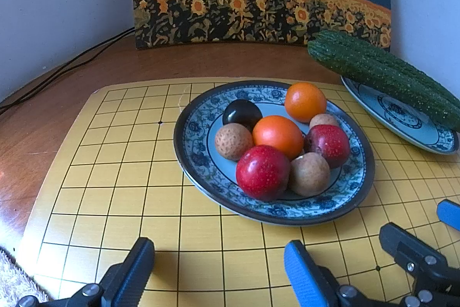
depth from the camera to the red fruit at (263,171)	4.7 inches
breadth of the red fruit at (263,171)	1.1 inches
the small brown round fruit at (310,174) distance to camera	4.9 inches
